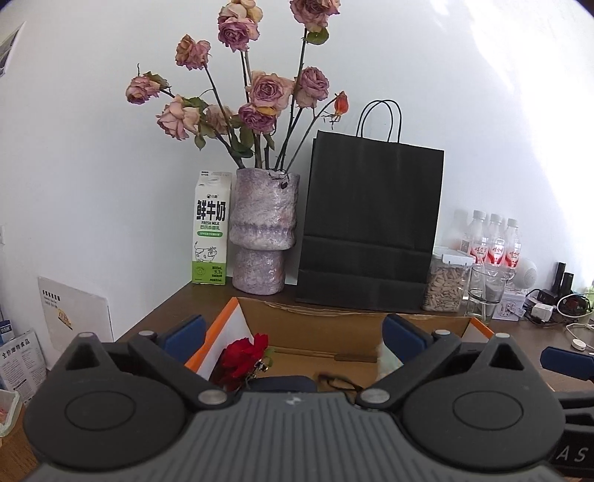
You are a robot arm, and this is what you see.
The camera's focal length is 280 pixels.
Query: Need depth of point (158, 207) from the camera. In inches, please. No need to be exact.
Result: 25in.
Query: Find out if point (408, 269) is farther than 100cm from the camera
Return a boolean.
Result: False
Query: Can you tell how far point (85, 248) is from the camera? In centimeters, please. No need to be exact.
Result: 69cm.
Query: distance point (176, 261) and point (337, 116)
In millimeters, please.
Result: 519mm.
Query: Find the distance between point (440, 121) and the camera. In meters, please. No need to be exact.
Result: 0.55m.
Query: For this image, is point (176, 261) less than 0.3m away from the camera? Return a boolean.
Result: False
